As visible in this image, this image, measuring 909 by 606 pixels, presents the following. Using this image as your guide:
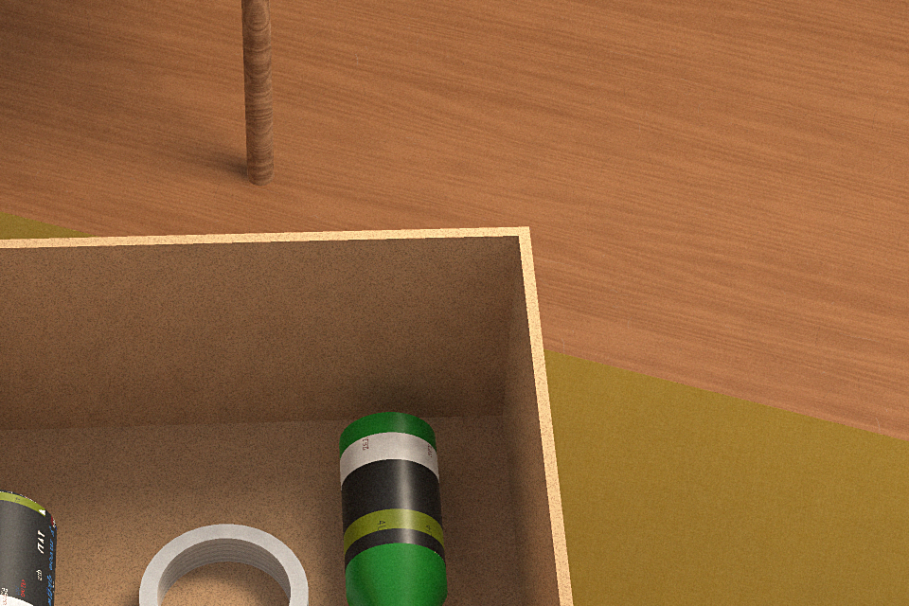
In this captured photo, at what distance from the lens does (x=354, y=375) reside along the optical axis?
1.511m

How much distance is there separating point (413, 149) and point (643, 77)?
279 millimetres

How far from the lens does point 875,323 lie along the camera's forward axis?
8.395 feet

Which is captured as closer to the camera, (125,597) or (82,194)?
(125,597)

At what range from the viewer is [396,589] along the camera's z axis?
1404 mm

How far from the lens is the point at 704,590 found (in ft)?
4.854

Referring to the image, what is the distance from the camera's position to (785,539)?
4.939 ft

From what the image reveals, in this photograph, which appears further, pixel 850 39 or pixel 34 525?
pixel 850 39

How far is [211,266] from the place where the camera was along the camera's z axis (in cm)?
142.6

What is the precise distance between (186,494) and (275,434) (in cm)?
6.9

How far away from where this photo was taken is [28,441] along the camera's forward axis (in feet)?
4.998

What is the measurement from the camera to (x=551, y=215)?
2636 millimetres

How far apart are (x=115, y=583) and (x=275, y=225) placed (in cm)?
117.7

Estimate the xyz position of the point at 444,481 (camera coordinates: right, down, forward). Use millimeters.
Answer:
(-6, 108, 1517)

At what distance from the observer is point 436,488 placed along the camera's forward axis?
4.802 ft

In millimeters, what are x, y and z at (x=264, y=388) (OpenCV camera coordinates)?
(-114, 52, 1515)

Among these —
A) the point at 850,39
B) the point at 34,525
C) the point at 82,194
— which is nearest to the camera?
the point at 34,525

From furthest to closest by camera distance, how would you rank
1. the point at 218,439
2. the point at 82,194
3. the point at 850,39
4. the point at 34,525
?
1. the point at 850,39
2. the point at 82,194
3. the point at 218,439
4. the point at 34,525

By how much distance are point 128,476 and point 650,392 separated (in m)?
0.329

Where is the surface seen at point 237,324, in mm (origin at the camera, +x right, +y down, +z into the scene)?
(-127, 12, 1466)

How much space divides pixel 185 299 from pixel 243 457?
4.93 inches

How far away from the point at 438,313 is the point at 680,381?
1.057m

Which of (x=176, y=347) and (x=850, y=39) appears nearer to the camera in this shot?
(x=176, y=347)
